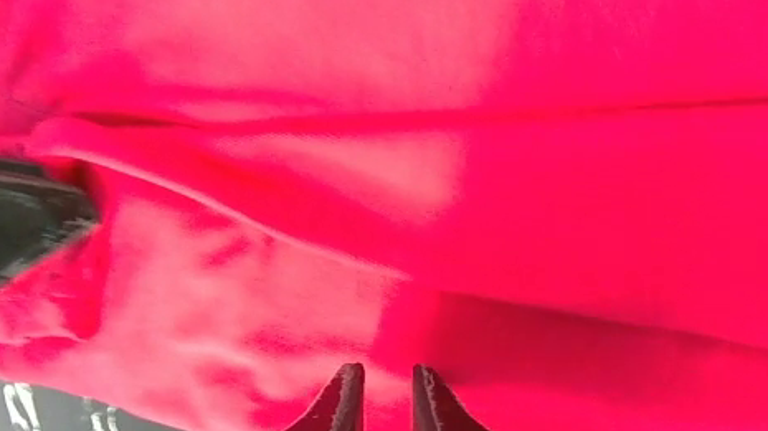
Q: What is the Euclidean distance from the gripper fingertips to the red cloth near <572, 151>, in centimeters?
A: Around 6.6 centimeters to the red cloth near <572, 151>.
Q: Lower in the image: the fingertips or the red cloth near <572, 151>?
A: In the image, the fingertips appear lower than the red cloth near <572, 151>.
